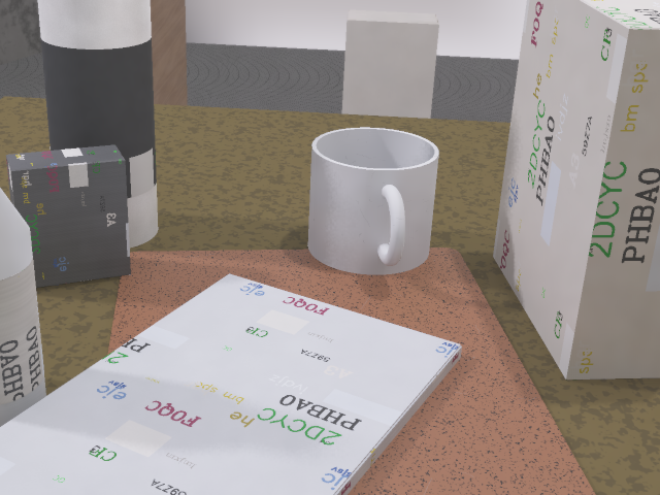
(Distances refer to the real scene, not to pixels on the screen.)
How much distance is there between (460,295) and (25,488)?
1.069ft

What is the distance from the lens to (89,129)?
660 millimetres

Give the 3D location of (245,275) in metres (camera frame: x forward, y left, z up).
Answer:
(0.670, 0.059, -0.020)

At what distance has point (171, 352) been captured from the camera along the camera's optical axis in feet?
1.828

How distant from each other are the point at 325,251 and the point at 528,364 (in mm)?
176

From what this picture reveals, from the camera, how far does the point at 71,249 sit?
0.637 metres

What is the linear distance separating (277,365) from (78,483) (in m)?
0.141

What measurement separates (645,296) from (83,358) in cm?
33.2

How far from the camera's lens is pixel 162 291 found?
0.644 m

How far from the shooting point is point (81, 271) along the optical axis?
64.7 cm

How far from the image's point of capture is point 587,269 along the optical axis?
21.22 inches

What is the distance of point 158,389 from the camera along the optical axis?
522 mm

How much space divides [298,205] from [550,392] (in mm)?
306

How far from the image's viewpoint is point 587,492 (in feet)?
1.559

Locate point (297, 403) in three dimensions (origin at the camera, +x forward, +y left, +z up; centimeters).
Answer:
(51.6, 1.8, -8.5)

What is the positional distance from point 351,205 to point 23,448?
0.284 meters

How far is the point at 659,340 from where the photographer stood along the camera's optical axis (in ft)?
1.855

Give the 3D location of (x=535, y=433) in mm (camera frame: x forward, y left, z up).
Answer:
(517, -112, -101)
